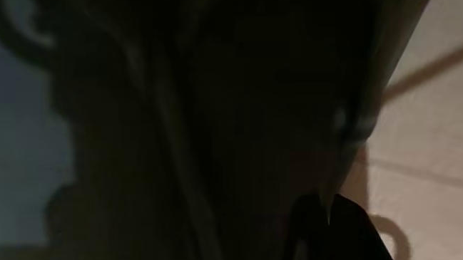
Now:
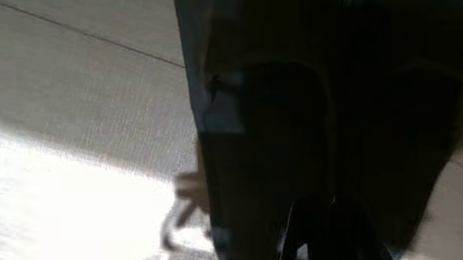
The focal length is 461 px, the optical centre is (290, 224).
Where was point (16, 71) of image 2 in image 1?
out of view
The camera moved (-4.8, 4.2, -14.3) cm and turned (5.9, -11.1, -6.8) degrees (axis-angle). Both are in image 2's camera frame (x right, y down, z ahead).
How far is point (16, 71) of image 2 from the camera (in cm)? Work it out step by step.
Match in image 1: out of view, so can't triangulate
Estimated depth ~ 27.7 cm
